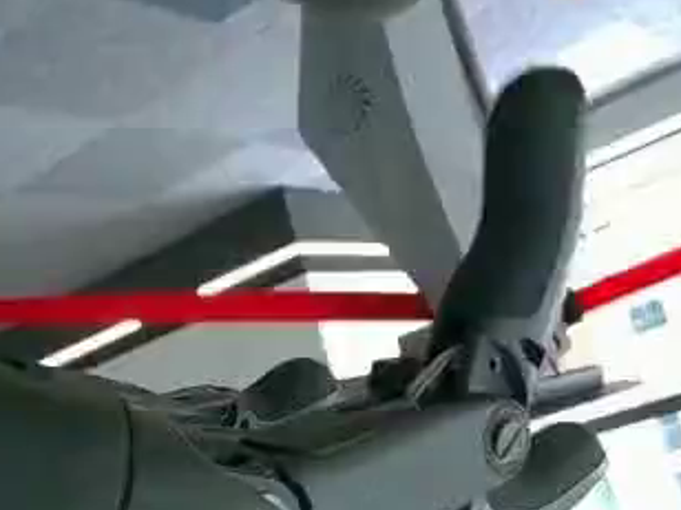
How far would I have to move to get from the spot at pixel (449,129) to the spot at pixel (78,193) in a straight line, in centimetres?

~173.1 centimetres

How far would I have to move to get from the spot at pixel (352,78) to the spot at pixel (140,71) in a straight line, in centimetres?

~100.0 centimetres

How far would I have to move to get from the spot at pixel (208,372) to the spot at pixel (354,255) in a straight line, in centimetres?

~66.7 centimetres

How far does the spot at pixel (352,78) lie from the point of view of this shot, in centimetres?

~139.8 centimetres

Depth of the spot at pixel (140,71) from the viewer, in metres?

~2.259 metres

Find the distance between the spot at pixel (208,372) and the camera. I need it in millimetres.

~3509 millimetres

